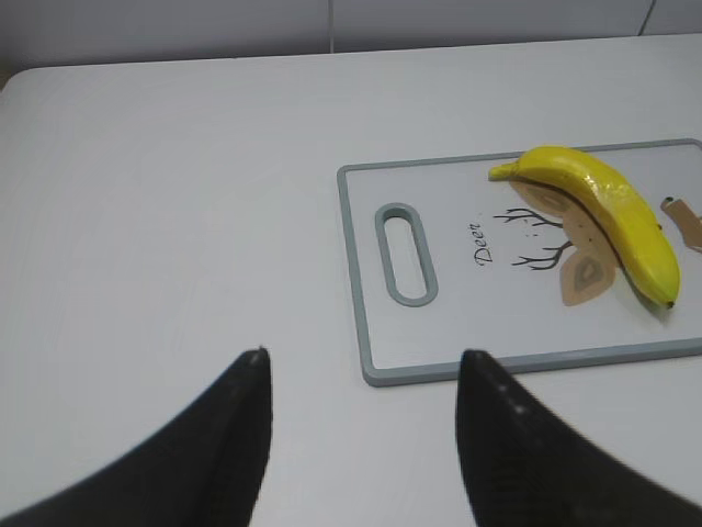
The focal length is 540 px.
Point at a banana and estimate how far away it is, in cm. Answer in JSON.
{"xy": [620, 211], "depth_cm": 43.2}
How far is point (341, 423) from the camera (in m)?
0.356
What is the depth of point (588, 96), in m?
0.585
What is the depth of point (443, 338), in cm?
39.1
